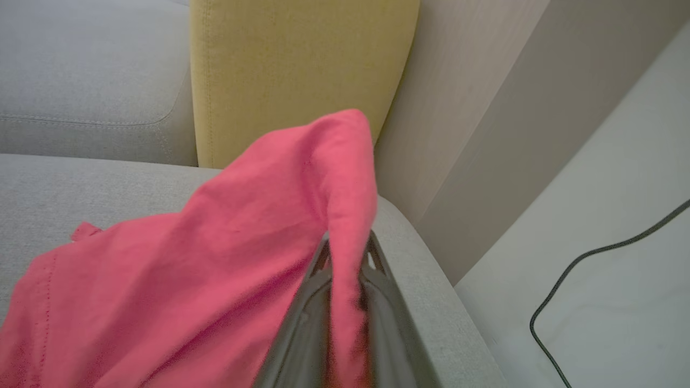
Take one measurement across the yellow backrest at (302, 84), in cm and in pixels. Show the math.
Real span ≈ 29.6 cm
Edges: (192, 84), (397, 84)
Span in the image = 397 − 192 = 205 px
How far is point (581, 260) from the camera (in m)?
0.397
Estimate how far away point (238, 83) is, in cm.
34.7
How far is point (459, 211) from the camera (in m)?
0.412
